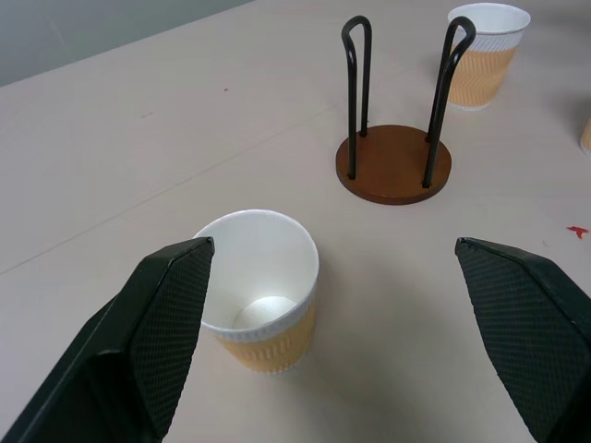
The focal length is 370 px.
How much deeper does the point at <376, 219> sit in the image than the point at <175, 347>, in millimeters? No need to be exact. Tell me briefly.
228 millimetres farther.
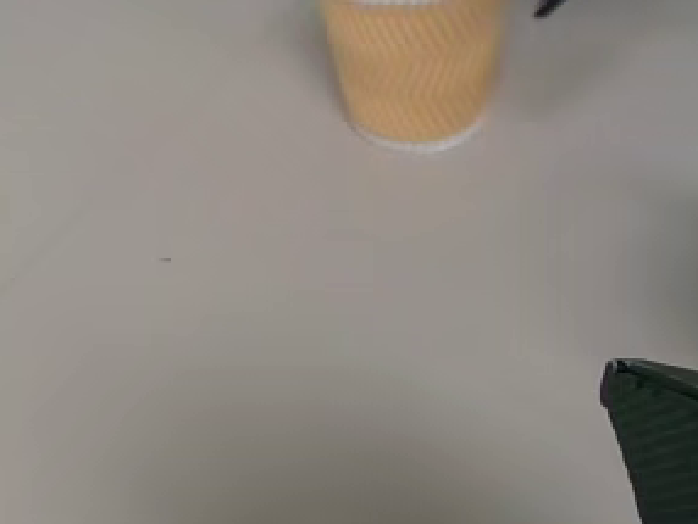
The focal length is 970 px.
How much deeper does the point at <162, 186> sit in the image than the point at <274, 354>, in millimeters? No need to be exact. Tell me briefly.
70 millimetres farther.
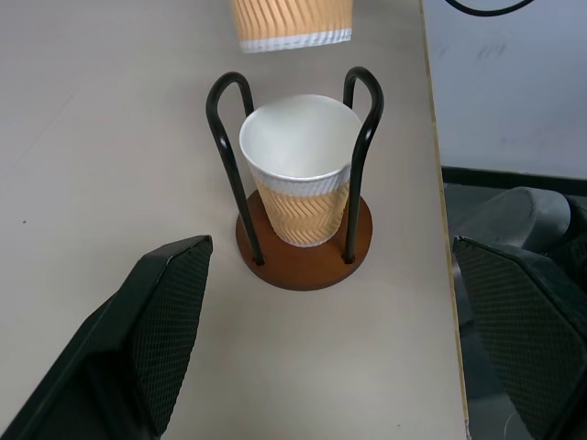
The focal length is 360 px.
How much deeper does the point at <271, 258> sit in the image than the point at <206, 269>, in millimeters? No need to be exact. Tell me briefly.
163 millimetres farther.
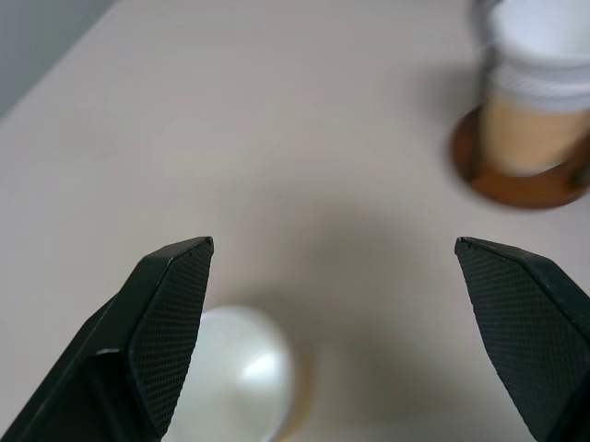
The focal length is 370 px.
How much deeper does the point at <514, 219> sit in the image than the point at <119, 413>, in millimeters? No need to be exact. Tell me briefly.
195 millimetres farther.
